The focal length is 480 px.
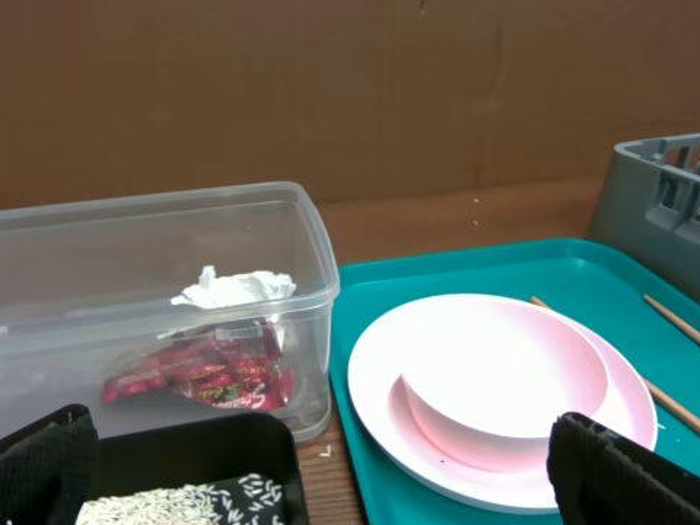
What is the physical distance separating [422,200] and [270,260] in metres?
0.280

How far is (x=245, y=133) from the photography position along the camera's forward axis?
0.566 m

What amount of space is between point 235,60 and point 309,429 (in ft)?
1.366

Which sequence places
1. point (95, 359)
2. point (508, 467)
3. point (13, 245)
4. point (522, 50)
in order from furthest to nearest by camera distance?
1. point (522, 50)
2. point (13, 245)
3. point (508, 467)
4. point (95, 359)

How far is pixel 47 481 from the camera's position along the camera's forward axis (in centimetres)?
7.6

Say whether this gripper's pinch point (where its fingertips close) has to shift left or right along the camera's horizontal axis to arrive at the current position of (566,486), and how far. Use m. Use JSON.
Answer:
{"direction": "right", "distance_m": 0.047}

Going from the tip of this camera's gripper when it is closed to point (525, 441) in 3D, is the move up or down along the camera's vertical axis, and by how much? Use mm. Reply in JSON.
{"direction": "down", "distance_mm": 54}

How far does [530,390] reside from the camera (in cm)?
32.5

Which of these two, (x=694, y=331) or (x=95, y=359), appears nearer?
(x=95, y=359)

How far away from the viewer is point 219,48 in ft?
1.691

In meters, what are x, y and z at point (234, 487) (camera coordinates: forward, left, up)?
(0.264, 0.066, -0.128)

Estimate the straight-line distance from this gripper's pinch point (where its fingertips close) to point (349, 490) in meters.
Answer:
0.198

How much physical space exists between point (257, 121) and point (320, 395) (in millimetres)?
381

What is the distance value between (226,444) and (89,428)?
18.3 cm

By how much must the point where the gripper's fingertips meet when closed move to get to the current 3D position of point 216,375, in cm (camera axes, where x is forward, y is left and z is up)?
(16.8, 7.0, -3.0)

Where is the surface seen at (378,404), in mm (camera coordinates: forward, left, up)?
(301, -17, -90)

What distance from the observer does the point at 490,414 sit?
1.010ft

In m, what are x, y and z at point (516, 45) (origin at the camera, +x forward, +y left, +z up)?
(0.583, -0.202, 0.263)

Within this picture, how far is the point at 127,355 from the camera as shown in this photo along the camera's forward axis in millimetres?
240

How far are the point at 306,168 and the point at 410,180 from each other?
14.0 centimetres

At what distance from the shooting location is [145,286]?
0.413 m

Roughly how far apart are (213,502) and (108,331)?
111mm

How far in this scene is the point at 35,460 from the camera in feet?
0.238

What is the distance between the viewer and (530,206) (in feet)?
2.010

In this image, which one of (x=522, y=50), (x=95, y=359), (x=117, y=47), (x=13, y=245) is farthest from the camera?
(x=522, y=50)

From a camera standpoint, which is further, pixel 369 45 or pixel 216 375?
pixel 369 45

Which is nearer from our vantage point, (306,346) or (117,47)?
(306,346)
